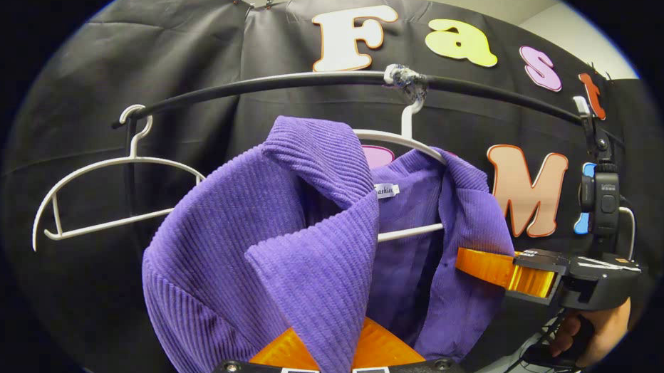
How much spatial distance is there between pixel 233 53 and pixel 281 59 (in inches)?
6.19

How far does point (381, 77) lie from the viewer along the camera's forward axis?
19.8 cm

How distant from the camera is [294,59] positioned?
582 millimetres

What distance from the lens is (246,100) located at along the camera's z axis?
0.579m

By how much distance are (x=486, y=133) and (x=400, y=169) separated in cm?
40.7

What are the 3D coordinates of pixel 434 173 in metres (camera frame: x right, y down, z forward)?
(0.113, -0.018, 0.234)

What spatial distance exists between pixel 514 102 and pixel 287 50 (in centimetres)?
64.4

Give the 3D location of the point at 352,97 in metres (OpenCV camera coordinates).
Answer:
(0.052, -0.268, 0.556)

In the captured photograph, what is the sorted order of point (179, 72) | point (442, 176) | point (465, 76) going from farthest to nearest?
point (465, 76) > point (179, 72) > point (442, 176)

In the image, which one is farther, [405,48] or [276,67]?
[276,67]

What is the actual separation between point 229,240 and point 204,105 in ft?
1.738

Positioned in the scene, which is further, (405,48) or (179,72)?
(405,48)

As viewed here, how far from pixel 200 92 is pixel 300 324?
0.891 feet

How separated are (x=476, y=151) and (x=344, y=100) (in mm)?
367

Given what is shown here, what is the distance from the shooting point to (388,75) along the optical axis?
193 mm

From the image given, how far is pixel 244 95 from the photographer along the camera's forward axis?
57.5cm

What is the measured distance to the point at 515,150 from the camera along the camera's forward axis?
44.0cm

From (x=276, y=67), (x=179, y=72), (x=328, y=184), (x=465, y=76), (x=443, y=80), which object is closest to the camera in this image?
(x=328, y=184)

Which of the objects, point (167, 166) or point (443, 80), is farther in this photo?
point (167, 166)

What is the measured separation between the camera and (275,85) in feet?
0.683

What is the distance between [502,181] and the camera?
0.457 m

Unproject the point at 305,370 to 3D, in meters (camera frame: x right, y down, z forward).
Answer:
(-0.010, 0.078, 0.058)

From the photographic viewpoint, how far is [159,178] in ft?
1.326
